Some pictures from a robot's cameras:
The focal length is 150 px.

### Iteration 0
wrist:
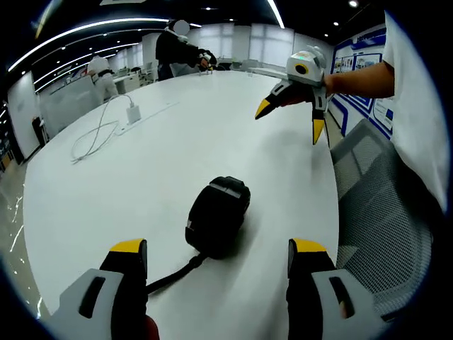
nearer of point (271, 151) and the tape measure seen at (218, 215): tape measure seen at (218, 215)

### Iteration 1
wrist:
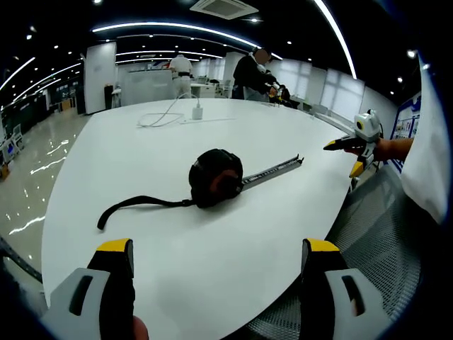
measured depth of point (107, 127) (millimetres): 483
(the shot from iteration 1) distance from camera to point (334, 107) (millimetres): 3845
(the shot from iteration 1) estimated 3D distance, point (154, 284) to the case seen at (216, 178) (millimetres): 162
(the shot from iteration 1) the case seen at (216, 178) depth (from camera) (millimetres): 204
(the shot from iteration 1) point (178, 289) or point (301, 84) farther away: point (301, 84)
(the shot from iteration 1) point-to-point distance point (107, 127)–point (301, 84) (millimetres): 6245
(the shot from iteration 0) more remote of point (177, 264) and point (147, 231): point (147, 231)
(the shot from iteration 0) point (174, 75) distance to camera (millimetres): 1161
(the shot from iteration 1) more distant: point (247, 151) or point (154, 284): point (247, 151)
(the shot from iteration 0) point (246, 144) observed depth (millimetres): 345
